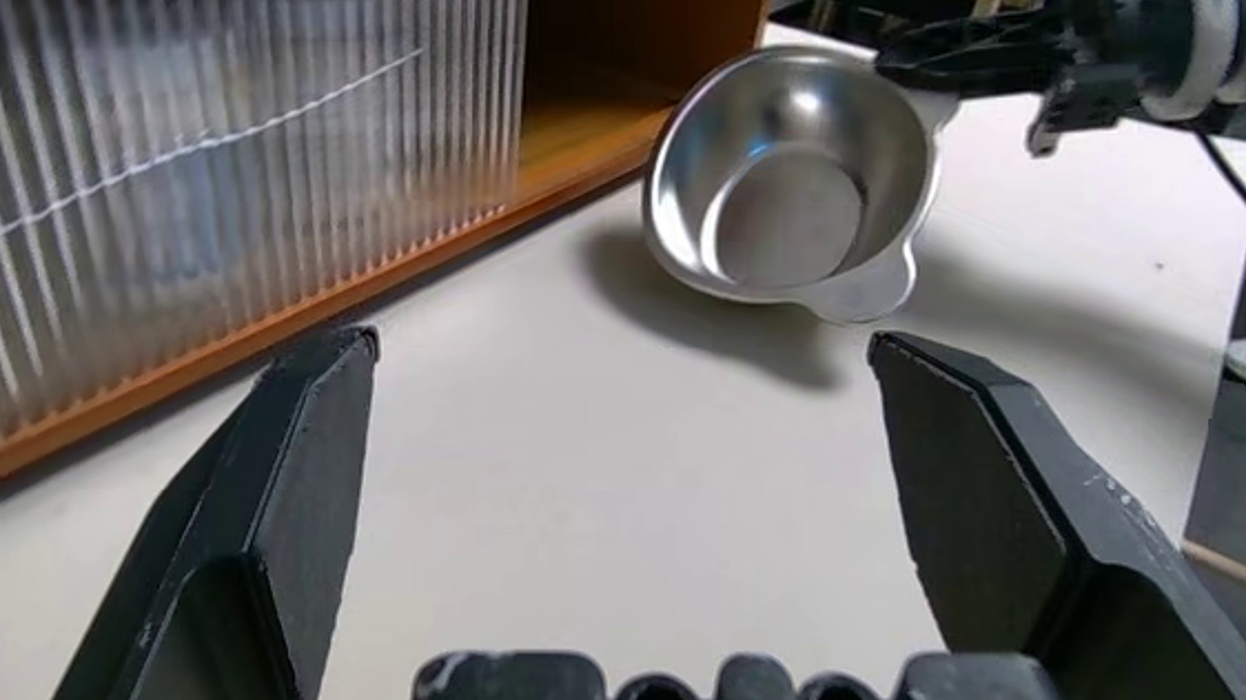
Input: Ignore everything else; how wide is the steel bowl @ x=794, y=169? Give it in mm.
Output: 123 mm
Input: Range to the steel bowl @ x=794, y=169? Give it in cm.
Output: 39.8 cm
